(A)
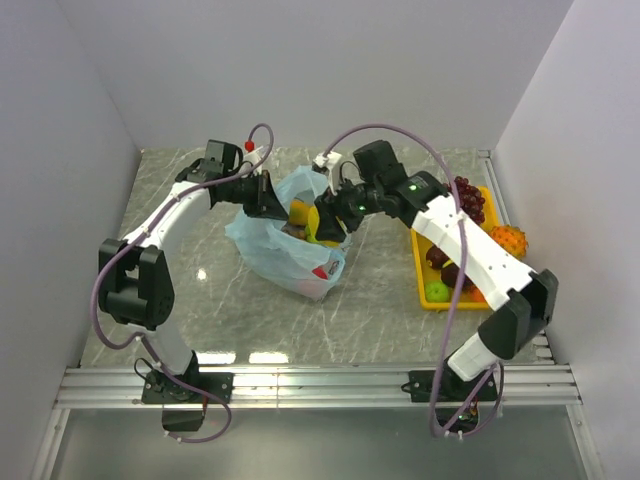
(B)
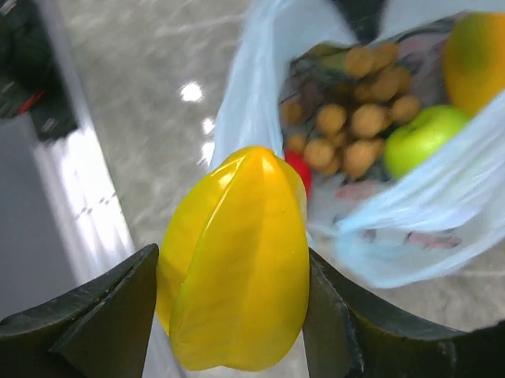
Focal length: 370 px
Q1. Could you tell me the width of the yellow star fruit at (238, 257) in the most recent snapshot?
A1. ~0.054 m

